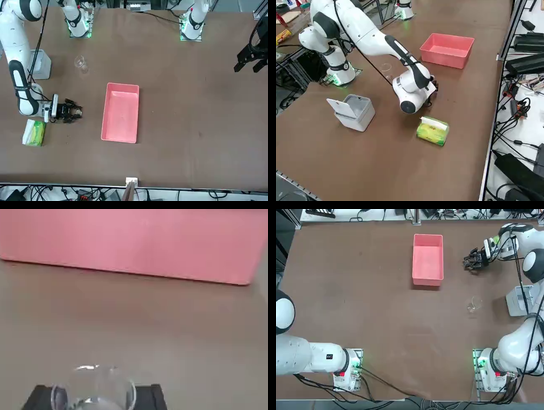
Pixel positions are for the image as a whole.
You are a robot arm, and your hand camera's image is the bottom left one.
Input: Depth to the pink waste liquid container near x=128, y=214, please. A rough figure will do.
Output: 32cm.
Input: I want to know how far the spot at pixel x=161, y=284 is from the camera. A rough figure will do.
Output: 35cm.
Input: Judging by depth only, is the spot at pixel x=128, y=282 nearer to the viewer than the spot at pixel x=6, y=347?
Output: No.
Input: Is the spot at pixel x=11, y=384 or the spot at pixel x=267, y=294 the nearer one?
Output: The spot at pixel x=11, y=384.
Input: Along the viewing direction, how far away is the spot at pixel x=95, y=326? A rough figure will do.
Output: 27cm.
